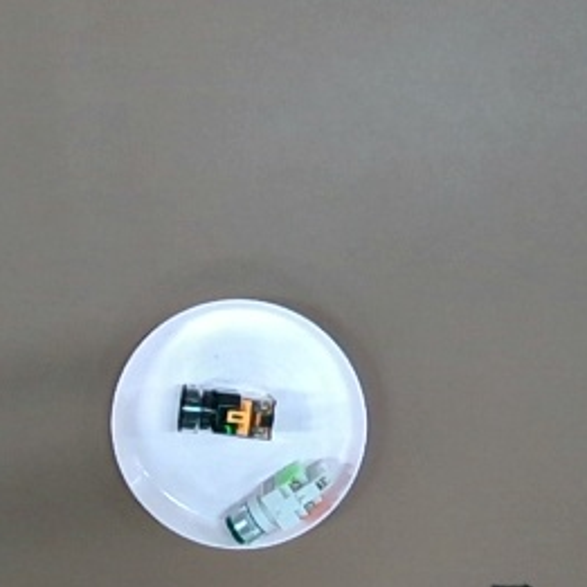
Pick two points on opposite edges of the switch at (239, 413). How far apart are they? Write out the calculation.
Real size ≈ 6.5 cm
Opposite edges: (181, 406), (272, 418)
Size in pixels = √((272 − 181)² + (418 − 406)²) = 92 px
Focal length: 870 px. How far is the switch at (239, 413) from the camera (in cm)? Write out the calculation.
Distance = focal length × real size / size in pixels = 870 × 6.5 / 92 = 61.5 cm
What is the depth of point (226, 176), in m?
0.63
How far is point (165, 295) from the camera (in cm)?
63.9
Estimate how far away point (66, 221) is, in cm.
63.3
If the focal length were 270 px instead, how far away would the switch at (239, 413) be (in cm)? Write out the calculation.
Distance = focal length × real size / size in pixels = 270 × 6.5 / 92 = 19.1 cm
